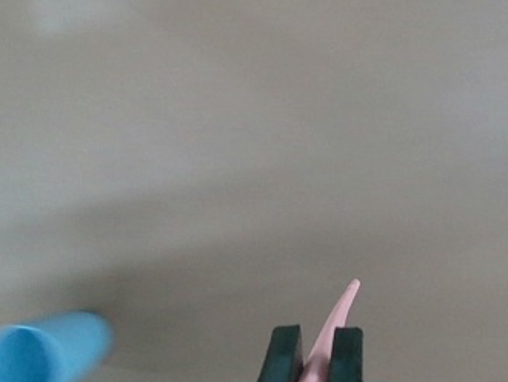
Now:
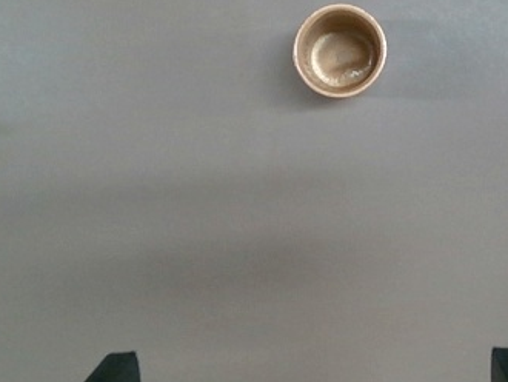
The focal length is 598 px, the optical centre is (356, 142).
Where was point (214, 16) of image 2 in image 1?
[495, 135]
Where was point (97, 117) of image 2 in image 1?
[377, 258]
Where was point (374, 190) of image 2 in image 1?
out of view
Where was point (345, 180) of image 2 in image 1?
out of view
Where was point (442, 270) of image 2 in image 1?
out of view
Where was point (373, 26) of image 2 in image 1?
out of view
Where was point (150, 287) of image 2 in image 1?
out of view
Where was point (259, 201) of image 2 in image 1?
out of view
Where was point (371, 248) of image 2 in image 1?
out of view
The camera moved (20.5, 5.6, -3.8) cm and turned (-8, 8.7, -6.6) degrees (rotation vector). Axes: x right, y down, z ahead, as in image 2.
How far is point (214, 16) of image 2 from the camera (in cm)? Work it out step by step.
In image 1: (495, 135)
Lens distortion: small
With the camera's turn undone = (495, 135) rotated by (8, -8.7, 6.6) degrees = (407, 63)
Shift in x = 407 − 214 = 193 px
Pixels from centre = 407 − 356 = 51 px
Depth = (focal length × move right − pixels from centre × move ahead) ÷ shift = (598 × 20.5 − 51 × (-3.8)) ÷ 193 = (12259 − (-193.8)) ÷ 193 = 12452.8 ÷ 193 = 64.5 cm
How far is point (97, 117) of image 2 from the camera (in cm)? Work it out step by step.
In image 1: (377, 258)
Lens distortion: small
With the camera's turn undone = (377, 258) rotated by (8, -8.7, 6.6) degrees = (278, 170)
Shift in x = 278 − 97 = 181 px
Pixels from centre = 278 − 356 = -78 px
Depth = (focal length × move right − pixels from centre × move ahead) ÷ shift = (598 × 20.5 − (-78) × (-3.8)) ÷ 181 = (12259 − 296.4) ÷ 181 = 11962.6 ÷ 181 = 66.1 cm
